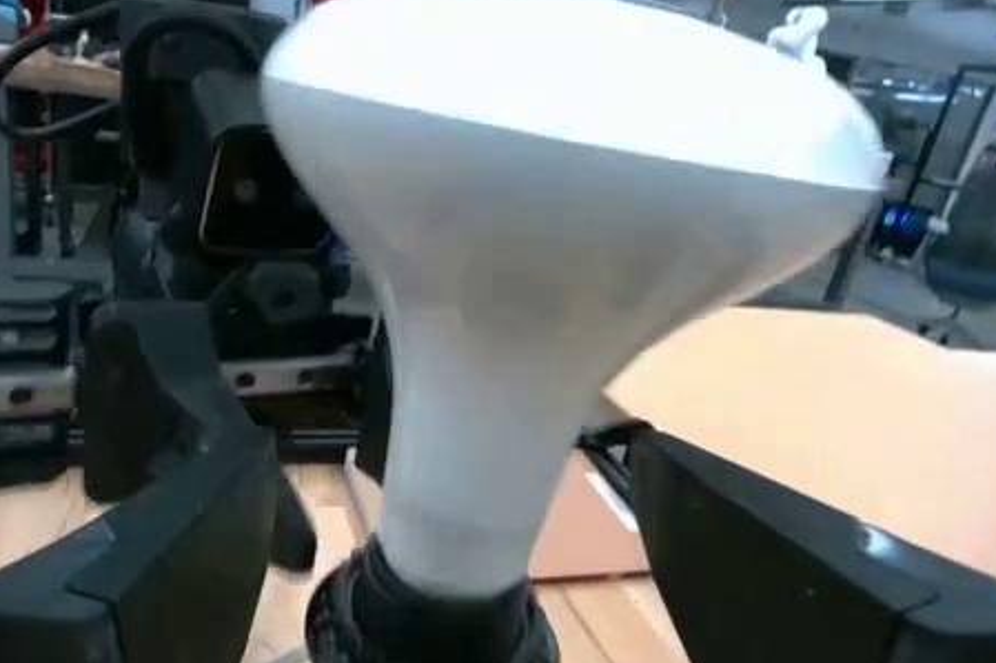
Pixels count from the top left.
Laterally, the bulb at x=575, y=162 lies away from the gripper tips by 11mm to the right.
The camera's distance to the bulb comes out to 83mm.
